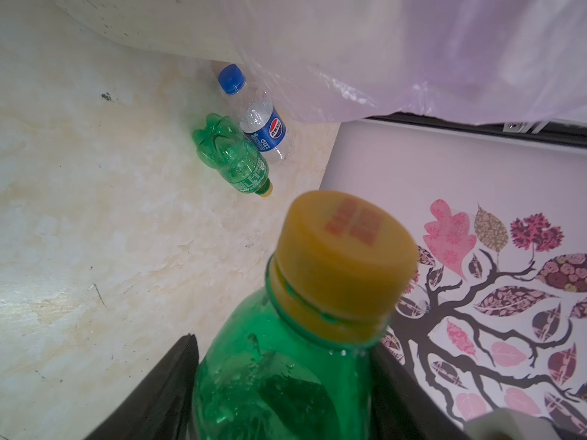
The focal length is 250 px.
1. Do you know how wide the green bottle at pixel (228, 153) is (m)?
0.055
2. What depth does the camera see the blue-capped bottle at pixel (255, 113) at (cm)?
33.4
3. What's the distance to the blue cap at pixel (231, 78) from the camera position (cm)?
30.1
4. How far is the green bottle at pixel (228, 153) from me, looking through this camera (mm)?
297
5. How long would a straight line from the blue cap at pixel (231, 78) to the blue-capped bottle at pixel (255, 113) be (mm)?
51
